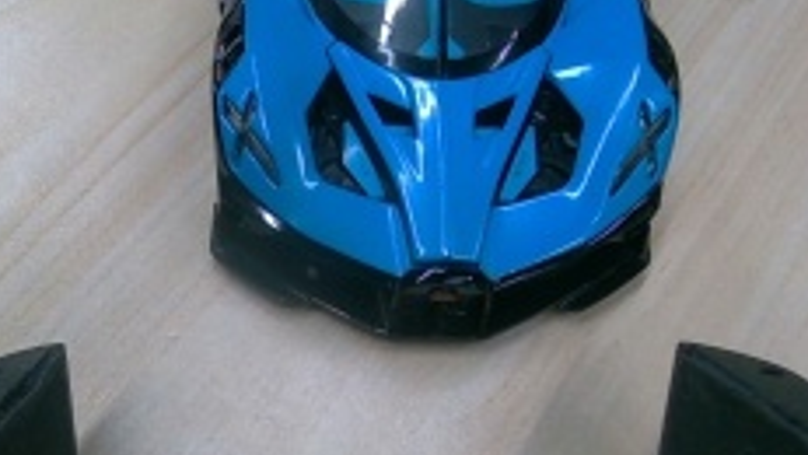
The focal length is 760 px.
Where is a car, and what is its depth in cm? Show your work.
Location: (445, 71)
Edge pixels: (215, 127), (676, 127)
Apparent size = 676 − 215 = 461 px
True size ≈ 6.8 cm
Distance = focal length × true size ÷ apparent size = 760 × 6.8 ÷ 461 = 11.2 cm
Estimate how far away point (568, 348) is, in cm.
11.6
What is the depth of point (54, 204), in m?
0.128
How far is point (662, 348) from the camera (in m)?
0.116
